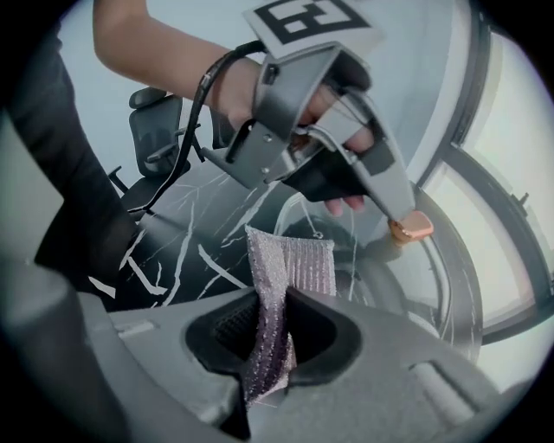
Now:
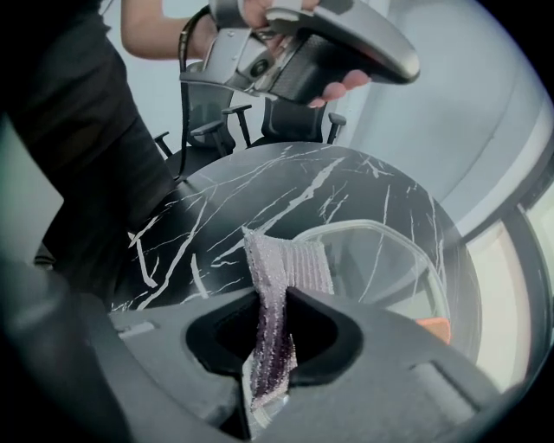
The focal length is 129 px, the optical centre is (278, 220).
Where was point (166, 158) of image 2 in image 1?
[122, 195]
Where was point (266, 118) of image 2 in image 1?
[215, 133]
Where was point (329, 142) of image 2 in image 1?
hidden
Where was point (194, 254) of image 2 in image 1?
[199, 245]
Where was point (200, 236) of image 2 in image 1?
[199, 230]
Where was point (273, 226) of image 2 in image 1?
[263, 202]
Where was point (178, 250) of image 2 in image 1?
[181, 247]
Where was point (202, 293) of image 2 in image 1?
[222, 273]
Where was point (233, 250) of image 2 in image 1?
[236, 228]
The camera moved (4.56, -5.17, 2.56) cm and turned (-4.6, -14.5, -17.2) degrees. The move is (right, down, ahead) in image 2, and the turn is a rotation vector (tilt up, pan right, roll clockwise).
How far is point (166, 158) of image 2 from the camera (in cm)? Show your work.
In image 1: (122, 195)
Lens distortion: too large to triangulate
Depth ≈ 77.7 cm
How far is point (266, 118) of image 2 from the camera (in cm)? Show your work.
In image 1: (215, 133)
Lens distortion: too large to triangulate
Depth ≈ 84.9 cm
